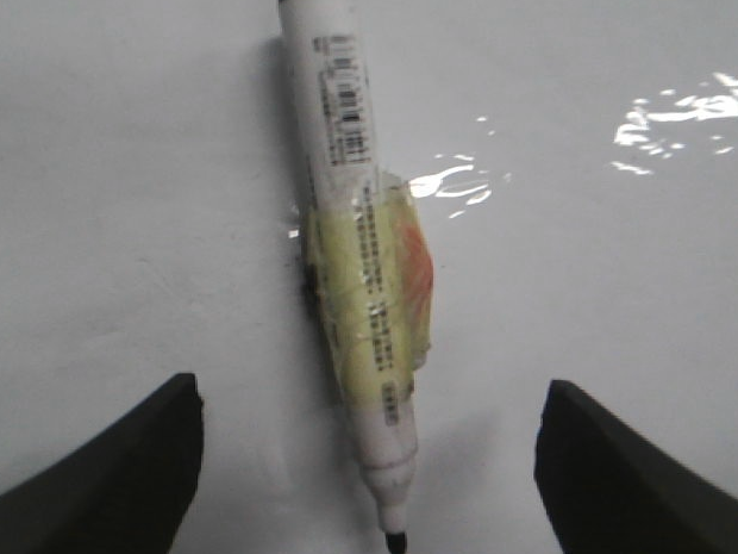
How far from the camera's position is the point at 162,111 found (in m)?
0.14

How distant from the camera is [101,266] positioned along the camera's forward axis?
0.452 ft

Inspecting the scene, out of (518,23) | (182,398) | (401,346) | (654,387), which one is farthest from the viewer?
(654,387)

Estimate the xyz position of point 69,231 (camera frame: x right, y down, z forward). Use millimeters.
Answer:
(-68, -10, 135)

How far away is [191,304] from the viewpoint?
0.14 metres

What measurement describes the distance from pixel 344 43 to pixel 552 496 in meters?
0.09

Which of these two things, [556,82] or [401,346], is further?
[556,82]

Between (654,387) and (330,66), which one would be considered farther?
(654,387)

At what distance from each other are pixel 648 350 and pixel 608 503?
0.10m

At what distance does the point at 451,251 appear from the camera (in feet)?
0.51

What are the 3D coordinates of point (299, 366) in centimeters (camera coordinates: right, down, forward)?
(-1.8, 2.3, 15.1)

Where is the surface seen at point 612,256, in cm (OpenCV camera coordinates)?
(6.8, -0.6, 16.4)

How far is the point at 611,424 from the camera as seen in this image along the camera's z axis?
95 millimetres

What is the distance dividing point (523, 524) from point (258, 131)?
0.427 ft

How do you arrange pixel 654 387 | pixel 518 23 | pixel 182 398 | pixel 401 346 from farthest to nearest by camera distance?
1. pixel 654 387
2. pixel 518 23
3. pixel 401 346
4. pixel 182 398

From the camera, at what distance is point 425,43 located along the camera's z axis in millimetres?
145

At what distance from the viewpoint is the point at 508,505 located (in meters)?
0.17

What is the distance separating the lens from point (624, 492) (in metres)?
0.08

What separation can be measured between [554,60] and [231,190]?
90 mm

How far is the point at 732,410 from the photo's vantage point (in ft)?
0.59

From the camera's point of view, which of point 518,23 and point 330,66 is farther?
point 518,23

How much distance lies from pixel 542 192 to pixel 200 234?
0.293 feet

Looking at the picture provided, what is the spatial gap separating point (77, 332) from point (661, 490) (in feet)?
0.40
